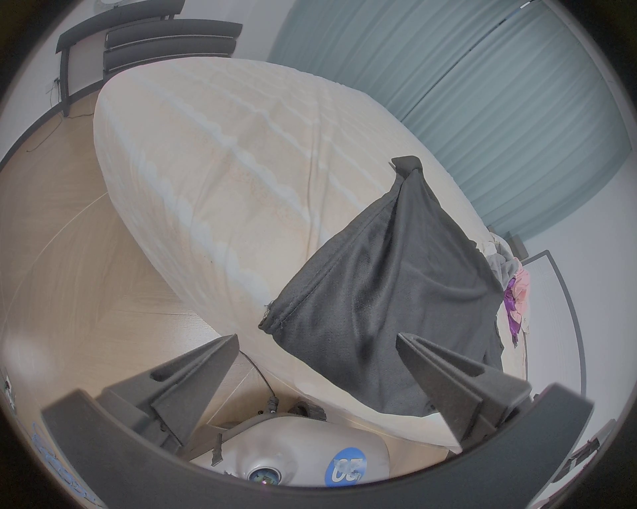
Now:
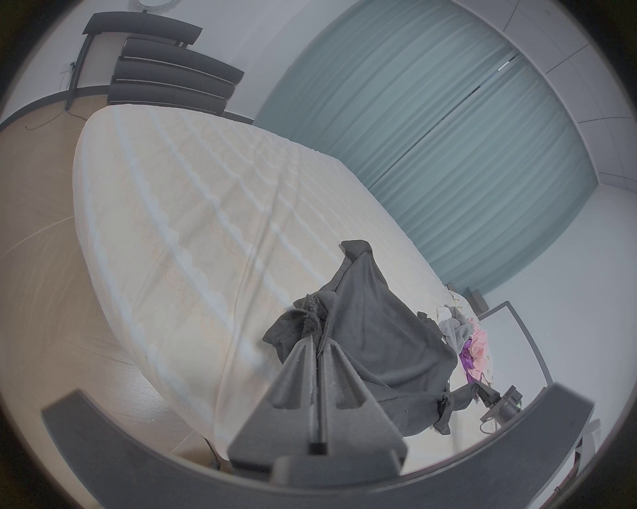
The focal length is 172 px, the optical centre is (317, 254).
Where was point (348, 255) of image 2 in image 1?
[399, 172]
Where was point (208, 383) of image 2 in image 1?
[290, 276]
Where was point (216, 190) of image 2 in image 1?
[260, 107]
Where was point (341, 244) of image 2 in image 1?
[391, 161]
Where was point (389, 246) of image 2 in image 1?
[433, 175]
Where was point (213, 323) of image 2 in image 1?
[288, 213]
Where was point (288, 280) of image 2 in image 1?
[352, 183]
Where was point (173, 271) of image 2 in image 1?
[236, 168]
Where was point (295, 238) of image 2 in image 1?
[348, 150]
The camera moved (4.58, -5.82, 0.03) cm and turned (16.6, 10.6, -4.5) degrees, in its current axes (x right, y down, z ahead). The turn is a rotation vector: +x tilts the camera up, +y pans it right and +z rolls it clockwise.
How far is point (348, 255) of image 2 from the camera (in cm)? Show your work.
In image 1: (399, 172)
Lens distortion: too large to triangulate
Estimated depth ≈ 36.0 cm
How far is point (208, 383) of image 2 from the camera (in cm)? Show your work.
In image 1: (290, 276)
Lens distortion: too large to triangulate
Estimated depth ≈ 10.2 cm
